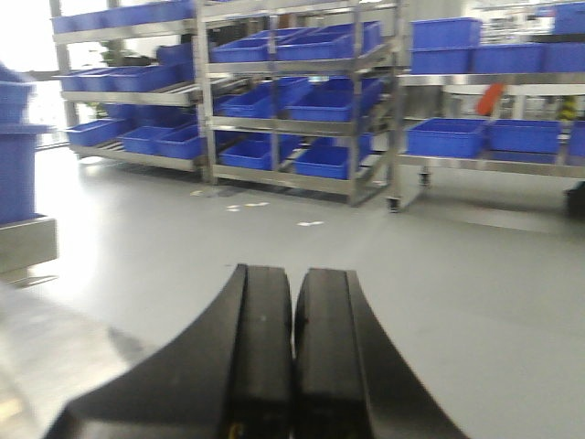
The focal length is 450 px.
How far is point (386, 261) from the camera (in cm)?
222.8
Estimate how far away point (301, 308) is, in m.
0.102
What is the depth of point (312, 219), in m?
2.794
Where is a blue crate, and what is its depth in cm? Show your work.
Pixel: (445, 32)
Endpoints: (413, 34), (479, 32)
Apparent size = √((479 - 413)² + (34 - 32)²) = 66 px
Real size ≈ 38.5 cm
Depth = focal length · real size / apparent size = 450 · 38.5 / 66 = 262.5 cm
